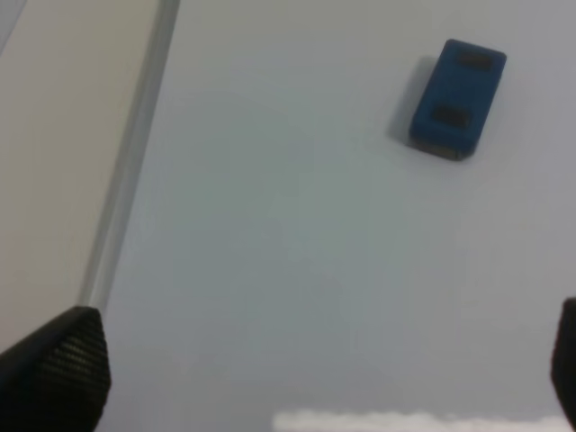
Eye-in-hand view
**Question:** Can I get the width of the eraser at pixel (457, 97)? No need to be exact.
**Answer:** 53 mm

**Question:** What's the biggest dimension of the eraser at pixel (457, 97)? No need to be exact.
**Answer:** 103 mm

**Question:** Could you estimate how far the eraser at pixel (457, 97) is from the camera? No need to be exact.
**Answer:** 448 mm

